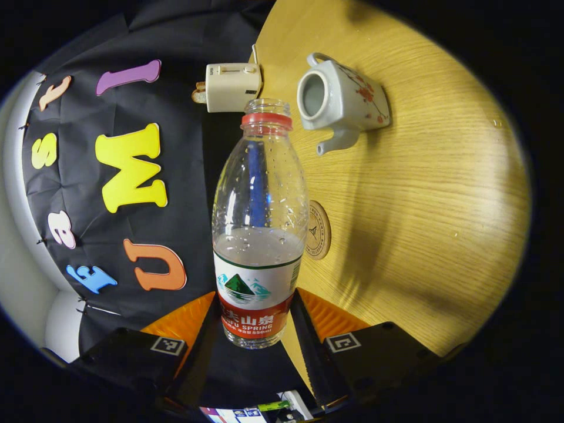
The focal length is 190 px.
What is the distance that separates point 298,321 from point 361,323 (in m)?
0.042

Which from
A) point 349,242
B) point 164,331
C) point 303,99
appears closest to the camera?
point 164,331

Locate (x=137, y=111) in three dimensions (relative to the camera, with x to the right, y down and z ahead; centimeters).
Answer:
(-50.9, -43.0, 43.6)

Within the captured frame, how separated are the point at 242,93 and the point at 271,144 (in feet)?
1.389

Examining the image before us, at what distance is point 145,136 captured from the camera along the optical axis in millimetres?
476

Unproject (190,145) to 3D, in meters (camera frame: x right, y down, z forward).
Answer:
(-0.298, -0.252, 0.535)

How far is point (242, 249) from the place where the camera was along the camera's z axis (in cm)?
9.1

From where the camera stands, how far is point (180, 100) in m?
0.479

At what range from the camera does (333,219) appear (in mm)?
236

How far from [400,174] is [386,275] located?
0.344 ft

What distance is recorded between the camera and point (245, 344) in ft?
0.367

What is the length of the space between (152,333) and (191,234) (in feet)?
2.053

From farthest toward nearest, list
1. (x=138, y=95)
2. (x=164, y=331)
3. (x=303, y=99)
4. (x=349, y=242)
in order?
(x=138, y=95), (x=349, y=242), (x=303, y=99), (x=164, y=331)

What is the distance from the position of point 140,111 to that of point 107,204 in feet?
1.402

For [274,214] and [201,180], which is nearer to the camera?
[274,214]

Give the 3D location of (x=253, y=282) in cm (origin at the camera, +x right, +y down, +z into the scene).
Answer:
(-1.5, 4.4, 9.4)

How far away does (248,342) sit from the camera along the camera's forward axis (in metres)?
0.112

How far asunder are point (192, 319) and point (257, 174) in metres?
0.106

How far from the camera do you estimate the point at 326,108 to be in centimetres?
9.7

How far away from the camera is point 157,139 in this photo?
1.620 feet

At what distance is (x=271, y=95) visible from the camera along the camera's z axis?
1.228 ft

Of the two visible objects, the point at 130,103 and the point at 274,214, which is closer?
the point at 274,214
